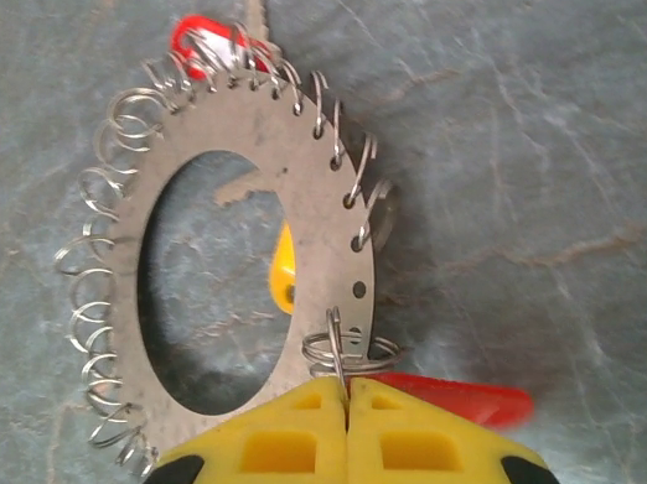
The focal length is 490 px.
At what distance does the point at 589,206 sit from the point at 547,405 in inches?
1.90

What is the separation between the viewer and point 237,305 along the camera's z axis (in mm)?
173

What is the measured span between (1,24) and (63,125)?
0.324ft

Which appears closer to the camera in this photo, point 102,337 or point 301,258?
point 301,258

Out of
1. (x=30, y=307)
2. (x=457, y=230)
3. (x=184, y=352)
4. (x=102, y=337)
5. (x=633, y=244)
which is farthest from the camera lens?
(x=30, y=307)

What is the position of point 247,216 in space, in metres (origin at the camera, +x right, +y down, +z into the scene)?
(-0.026, -0.009, 0.170)

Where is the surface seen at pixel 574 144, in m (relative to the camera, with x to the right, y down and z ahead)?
(0.059, -0.023, 0.109)

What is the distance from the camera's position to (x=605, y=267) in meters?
0.106

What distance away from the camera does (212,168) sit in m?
0.180

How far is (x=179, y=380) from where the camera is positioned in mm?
190

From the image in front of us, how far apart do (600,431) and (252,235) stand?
116mm

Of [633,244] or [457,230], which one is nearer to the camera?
[633,244]

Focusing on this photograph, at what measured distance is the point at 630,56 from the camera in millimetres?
103

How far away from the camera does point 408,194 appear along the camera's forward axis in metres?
0.134

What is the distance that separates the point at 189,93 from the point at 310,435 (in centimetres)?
14.4

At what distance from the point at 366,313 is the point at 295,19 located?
10.0 cm

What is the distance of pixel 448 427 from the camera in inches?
2.81

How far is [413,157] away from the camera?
133 millimetres

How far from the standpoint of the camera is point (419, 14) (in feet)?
0.433

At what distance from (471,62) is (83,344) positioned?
20.6cm

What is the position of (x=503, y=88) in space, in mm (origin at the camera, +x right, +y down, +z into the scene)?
(46, -39, 119)

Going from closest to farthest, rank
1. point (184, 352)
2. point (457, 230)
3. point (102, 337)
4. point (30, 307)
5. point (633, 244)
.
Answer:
point (633, 244) < point (457, 230) < point (184, 352) < point (102, 337) < point (30, 307)

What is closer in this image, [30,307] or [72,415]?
[72,415]
